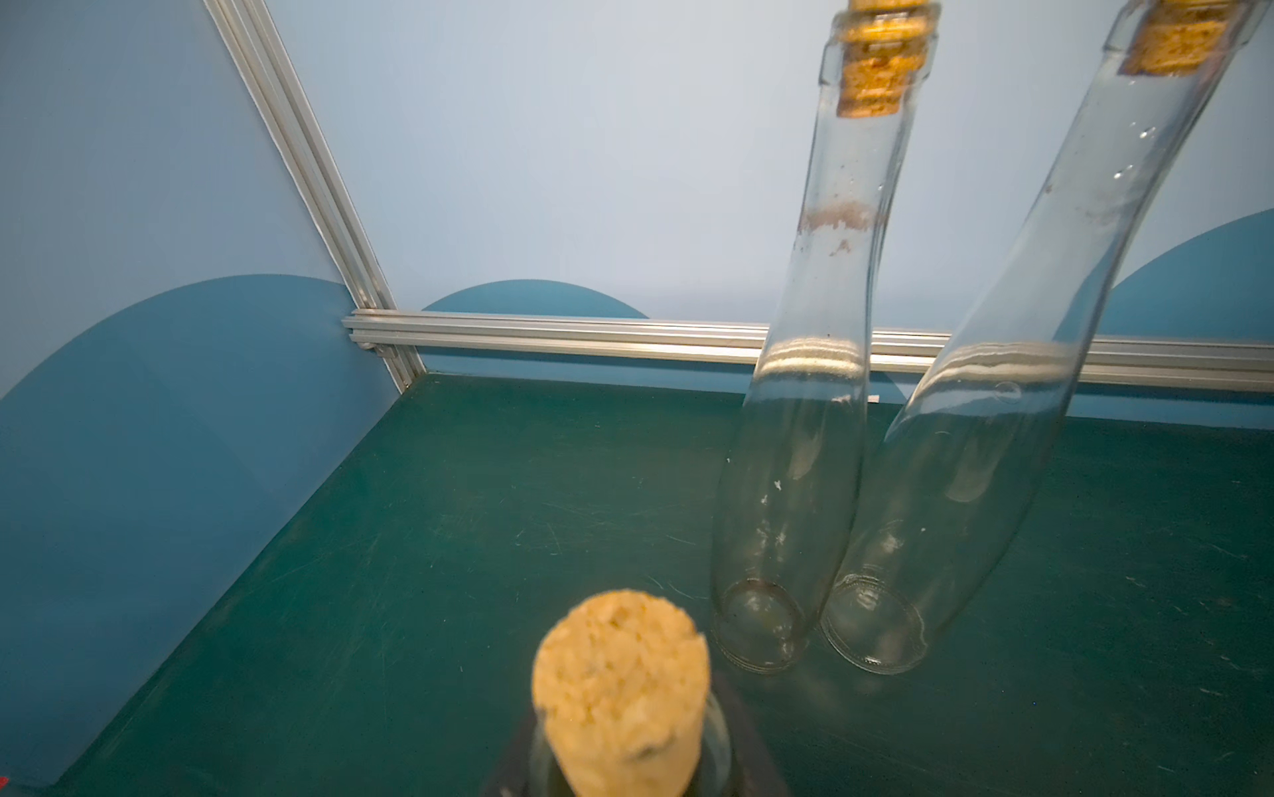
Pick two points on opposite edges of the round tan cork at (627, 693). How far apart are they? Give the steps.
True span ≈ 2.8 cm
Edges: (532, 693), (707, 693)
Apparent span = 707 - 532 = 175 px
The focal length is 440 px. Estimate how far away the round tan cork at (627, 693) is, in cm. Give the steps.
Distance = focal length * true span / apparent span = 440 * 2.8 / 175 = 7.0 cm
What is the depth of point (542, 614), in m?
0.351
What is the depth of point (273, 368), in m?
0.475
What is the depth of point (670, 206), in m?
0.439
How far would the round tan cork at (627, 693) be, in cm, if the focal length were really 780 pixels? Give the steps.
Distance = focal length * true span / apparent span = 780 * 2.8 / 175 = 12.5 cm
